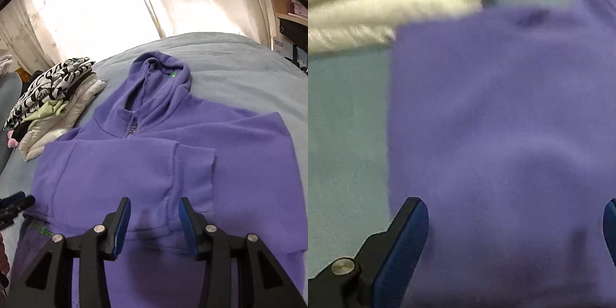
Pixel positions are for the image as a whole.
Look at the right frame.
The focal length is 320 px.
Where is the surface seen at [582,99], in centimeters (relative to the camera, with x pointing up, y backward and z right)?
(3.3, -18.3, 7.3)

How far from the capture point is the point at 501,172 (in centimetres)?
15.7

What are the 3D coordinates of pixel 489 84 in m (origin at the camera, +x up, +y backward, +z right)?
(0.043, -0.196, 0.017)

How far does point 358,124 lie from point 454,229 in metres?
0.11

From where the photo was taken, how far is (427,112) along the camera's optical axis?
0.19m

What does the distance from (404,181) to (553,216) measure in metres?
0.08

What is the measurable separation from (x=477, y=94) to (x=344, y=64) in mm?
121

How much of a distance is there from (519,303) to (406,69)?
0.517 feet

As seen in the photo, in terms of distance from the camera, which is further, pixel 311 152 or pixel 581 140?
pixel 311 152

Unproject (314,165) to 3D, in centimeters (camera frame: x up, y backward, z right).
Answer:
(-1.0, -19.8, -9.9)

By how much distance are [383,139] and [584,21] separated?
0.18 metres

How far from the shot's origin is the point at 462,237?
0.462 feet

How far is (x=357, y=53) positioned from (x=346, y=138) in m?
0.08

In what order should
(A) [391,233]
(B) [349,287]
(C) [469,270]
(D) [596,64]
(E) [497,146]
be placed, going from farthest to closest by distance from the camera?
(D) [596,64]
(E) [497,146]
(C) [469,270]
(A) [391,233]
(B) [349,287]

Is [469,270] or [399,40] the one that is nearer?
[469,270]

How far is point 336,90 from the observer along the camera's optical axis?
0.23m

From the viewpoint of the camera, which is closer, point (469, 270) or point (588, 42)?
point (469, 270)

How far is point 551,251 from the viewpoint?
0.14 metres

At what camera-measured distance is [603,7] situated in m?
0.23

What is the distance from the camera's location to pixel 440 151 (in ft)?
0.57

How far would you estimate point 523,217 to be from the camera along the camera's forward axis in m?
0.15

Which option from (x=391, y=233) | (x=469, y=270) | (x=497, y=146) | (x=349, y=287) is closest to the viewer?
(x=349, y=287)

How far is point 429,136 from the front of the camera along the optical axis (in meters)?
0.18
